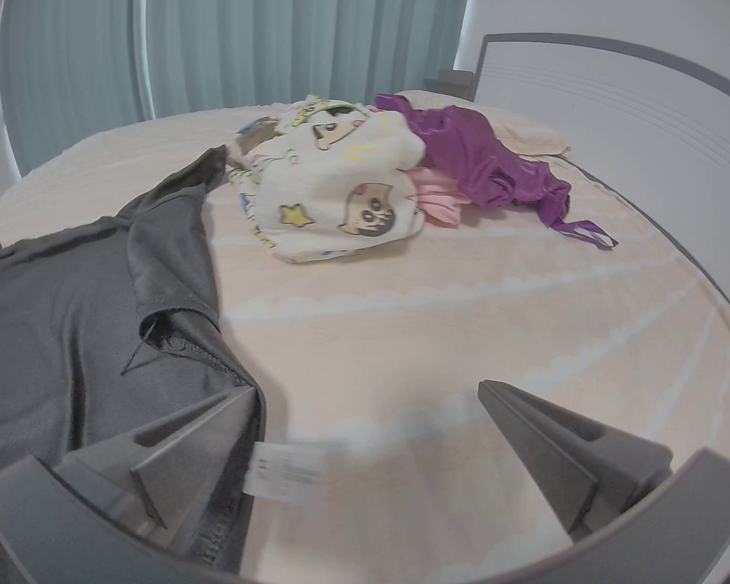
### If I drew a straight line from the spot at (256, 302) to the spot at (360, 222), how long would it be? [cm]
8.6 centimeters.

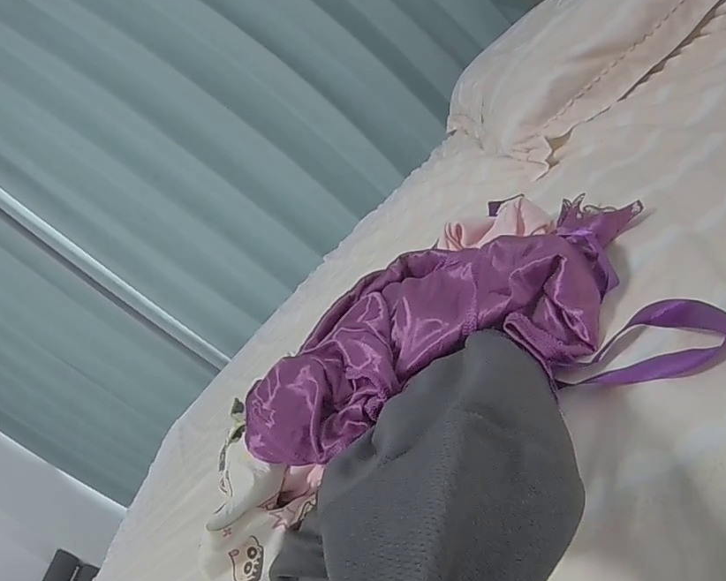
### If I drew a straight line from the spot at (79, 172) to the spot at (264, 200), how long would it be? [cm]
73.0 centimeters.

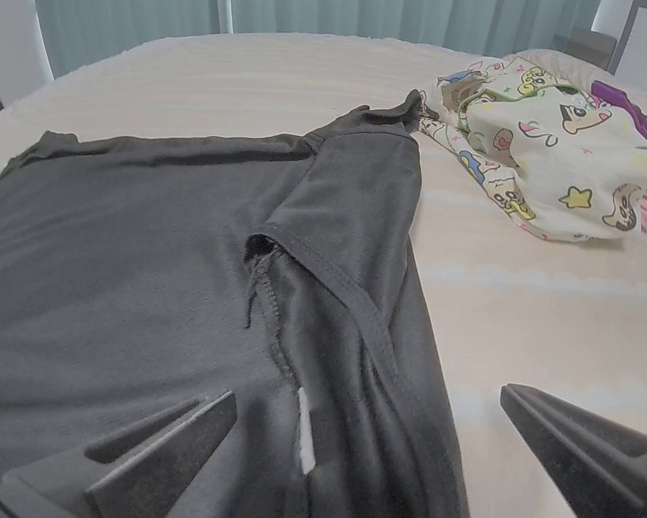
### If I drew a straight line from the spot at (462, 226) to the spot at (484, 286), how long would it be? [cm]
5.2 centimeters.

